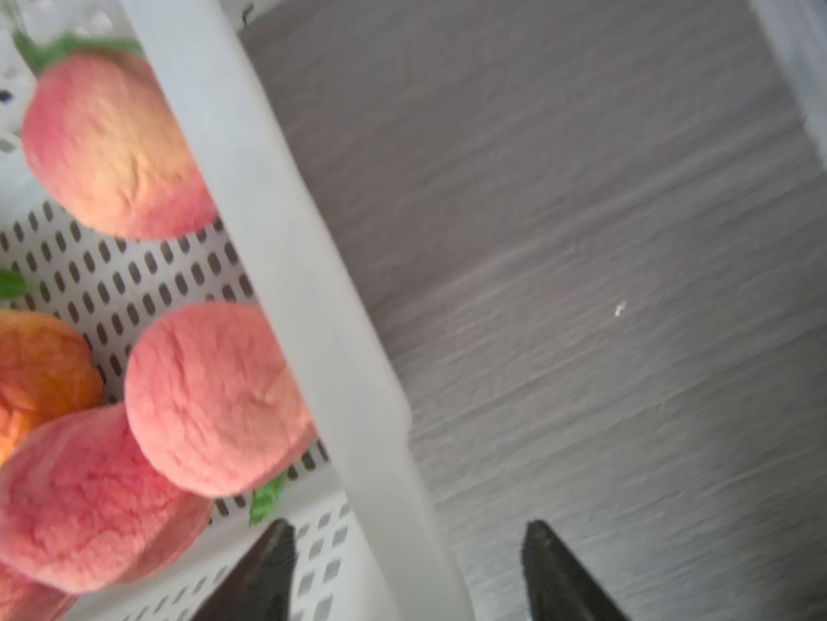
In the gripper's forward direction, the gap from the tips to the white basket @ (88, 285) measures 4.3 in.
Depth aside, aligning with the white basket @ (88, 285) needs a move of 6.5 in left and 0.8 in up.
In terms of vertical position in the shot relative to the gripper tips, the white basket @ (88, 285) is further up.
